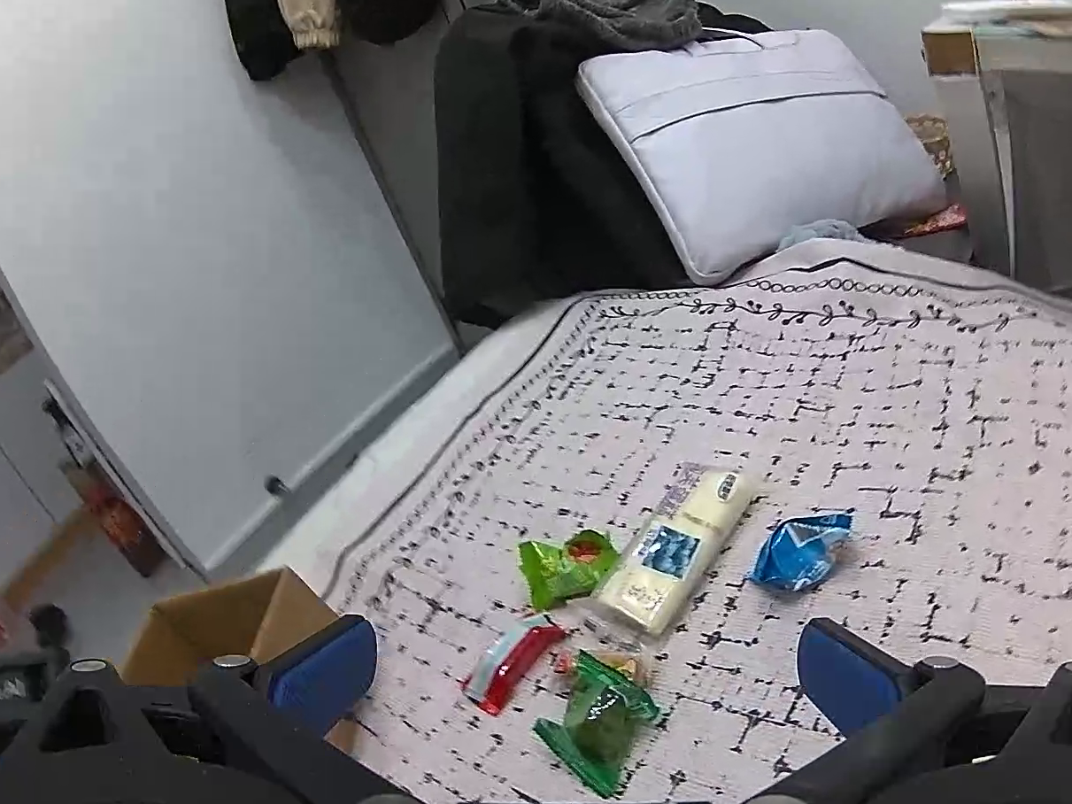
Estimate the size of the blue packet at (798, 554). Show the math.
Physical size ≈ 4.6 cm
Edges: (779, 590), (821, 512)
Apparent size = √((821 − 779)² + (590 − 512)²) = 89 px
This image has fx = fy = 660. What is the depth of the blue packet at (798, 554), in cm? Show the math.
Depth = focal length × physical size / apparent size = 660 × 4.6 / 89 = 34.1 cm
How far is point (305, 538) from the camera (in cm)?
55.8
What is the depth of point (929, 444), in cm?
37.0
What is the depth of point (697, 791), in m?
0.267
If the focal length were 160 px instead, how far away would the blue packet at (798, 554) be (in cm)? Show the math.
Depth = focal length × physical size / apparent size = 160 × 4.6 / 89 = 8.3 cm
